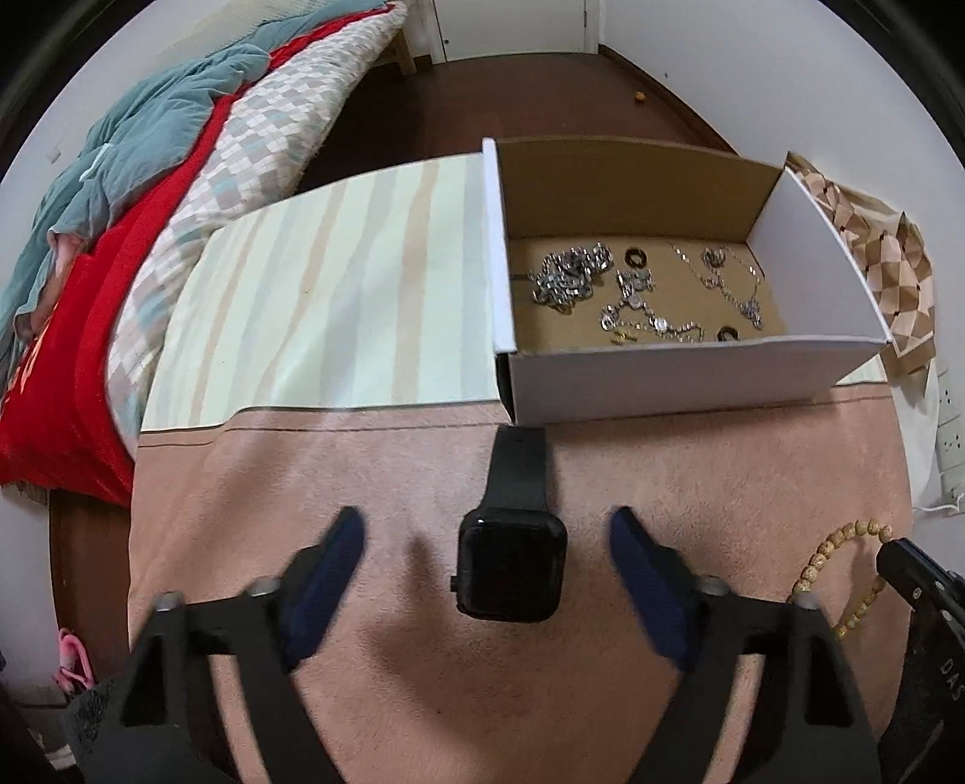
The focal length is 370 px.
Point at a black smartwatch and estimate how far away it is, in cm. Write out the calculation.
Position in the image: (511, 562)
Edges: (464, 518), (565, 529)
Apparent size = √((565 - 464)² + (529 - 518)²) = 102 px
Physical size ≈ 3.1 cm
Distance from the camera = focal length × physical size / apparent size = 370 × 3.1 / 102 = 11.2 cm
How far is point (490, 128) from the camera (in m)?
0.981
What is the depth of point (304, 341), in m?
0.189
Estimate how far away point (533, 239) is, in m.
0.201
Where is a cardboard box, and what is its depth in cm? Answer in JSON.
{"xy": [564, 192], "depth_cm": 17.0}
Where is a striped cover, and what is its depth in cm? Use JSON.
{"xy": [347, 295], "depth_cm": 20.0}
